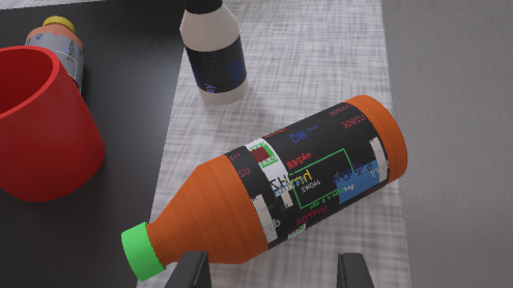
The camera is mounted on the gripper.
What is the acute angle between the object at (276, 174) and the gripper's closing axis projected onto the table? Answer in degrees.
31

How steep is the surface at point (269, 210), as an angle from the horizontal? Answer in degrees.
51

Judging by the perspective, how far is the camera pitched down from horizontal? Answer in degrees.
49

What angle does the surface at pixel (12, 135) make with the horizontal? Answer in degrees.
89

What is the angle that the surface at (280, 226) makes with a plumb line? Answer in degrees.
16

